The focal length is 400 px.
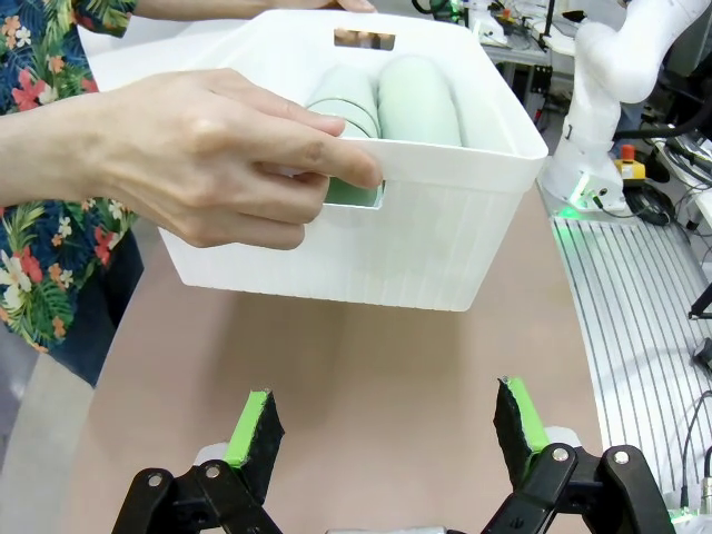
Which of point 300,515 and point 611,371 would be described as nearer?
point 300,515

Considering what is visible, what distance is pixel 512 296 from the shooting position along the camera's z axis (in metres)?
0.506

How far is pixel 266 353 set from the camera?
45.2 centimetres

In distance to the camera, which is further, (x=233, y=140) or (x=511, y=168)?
(x=511, y=168)

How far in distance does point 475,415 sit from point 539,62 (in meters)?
1.867

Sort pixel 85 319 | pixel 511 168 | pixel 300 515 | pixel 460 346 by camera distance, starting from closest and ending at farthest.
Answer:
pixel 511 168, pixel 300 515, pixel 460 346, pixel 85 319

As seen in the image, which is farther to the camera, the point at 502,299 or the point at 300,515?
the point at 502,299

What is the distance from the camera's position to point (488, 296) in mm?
505

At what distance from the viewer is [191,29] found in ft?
5.071

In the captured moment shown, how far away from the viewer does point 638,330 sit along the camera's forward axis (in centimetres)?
62.9

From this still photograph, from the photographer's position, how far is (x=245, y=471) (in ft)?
0.316

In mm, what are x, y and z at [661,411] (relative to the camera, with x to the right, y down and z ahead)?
(500, 205, 528)

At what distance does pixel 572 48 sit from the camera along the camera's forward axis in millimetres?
1539

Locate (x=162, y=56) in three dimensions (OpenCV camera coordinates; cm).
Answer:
(-72.0, -83.3, 114.3)

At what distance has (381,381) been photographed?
43.3 centimetres

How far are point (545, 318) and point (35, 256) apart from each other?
68.6 cm

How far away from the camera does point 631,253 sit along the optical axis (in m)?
0.748

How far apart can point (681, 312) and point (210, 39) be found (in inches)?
65.54

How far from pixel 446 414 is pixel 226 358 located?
0.257 metres

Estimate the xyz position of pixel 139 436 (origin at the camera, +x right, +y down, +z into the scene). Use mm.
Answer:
(-251, 164, 380)

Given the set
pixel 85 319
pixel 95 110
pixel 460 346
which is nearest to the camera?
pixel 95 110

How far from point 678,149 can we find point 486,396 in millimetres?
994

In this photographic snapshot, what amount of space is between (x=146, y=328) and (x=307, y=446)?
0.263 meters
